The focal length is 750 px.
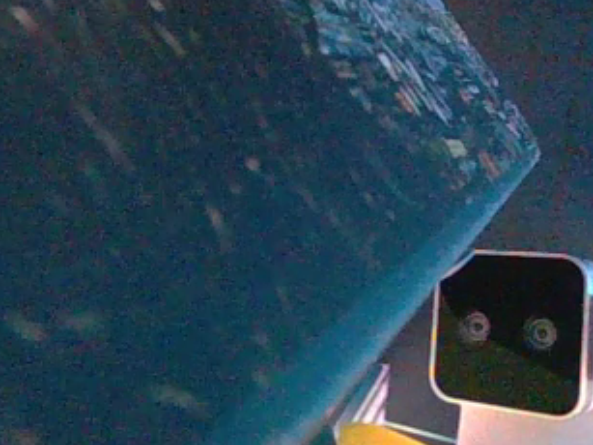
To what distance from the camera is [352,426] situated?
0.09 meters

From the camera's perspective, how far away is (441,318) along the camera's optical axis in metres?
0.21

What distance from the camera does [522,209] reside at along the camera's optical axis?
622mm

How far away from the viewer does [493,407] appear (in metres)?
0.20

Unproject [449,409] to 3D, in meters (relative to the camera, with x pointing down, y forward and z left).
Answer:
(0.170, 0.699, -0.140)

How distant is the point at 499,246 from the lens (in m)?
0.64

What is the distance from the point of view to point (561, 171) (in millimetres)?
600

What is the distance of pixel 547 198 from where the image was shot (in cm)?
61.1

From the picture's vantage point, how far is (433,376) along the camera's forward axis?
21.4cm

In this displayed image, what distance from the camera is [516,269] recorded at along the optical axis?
0.674 ft
